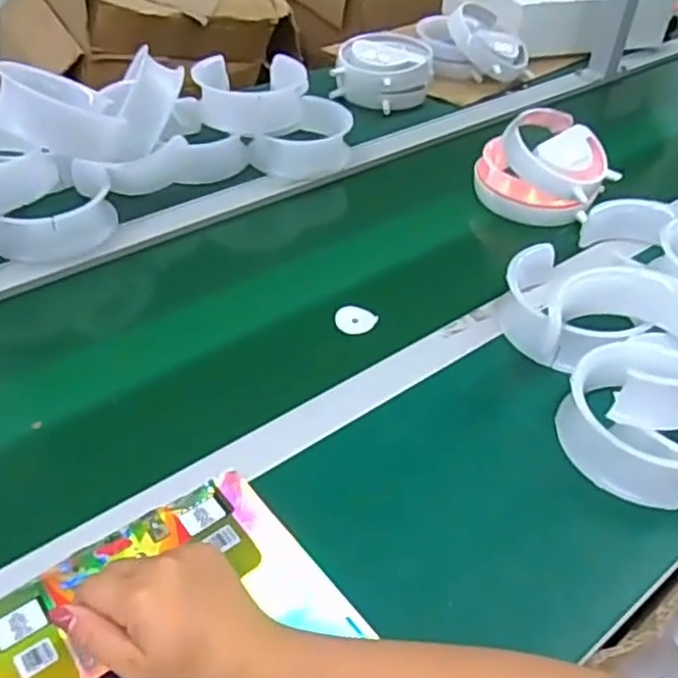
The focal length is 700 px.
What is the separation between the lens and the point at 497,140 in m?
0.878

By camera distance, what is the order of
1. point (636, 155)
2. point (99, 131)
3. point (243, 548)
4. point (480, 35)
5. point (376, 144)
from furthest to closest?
1. point (636, 155)
2. point (480, 35)
3. point (376, 144)
4. point (99, 131)
5. point (243, 548)

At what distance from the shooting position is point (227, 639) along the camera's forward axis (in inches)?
15.60

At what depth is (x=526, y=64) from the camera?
116.6 centimetres

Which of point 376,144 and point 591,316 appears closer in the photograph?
point 591,316

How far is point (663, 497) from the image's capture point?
546 millimetres

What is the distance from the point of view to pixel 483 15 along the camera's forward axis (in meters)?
1.200

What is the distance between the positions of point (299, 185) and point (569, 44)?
63.7 centimetres

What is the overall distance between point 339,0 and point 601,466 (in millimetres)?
1802

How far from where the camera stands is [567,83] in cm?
122.2

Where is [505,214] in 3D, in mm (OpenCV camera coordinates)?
(211, -157, 882)

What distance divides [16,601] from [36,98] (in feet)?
1.665

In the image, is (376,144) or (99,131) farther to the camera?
(376,144)

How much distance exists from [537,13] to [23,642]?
1.187 m

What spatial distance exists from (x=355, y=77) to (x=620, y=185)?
0.849 metres

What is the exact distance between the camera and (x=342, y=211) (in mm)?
998

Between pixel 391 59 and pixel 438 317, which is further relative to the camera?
pixel 391 59

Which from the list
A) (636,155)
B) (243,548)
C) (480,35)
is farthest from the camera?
(636,155)

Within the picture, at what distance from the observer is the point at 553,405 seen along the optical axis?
60.5 centimetres

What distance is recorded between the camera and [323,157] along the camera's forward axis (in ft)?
3.006

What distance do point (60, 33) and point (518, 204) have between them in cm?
129.4

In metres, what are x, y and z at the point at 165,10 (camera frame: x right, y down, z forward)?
(-0.402, -0.762, 1.619)

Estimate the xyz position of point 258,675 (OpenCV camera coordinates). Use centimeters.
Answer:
(-4.5, 18.9, 39.1)
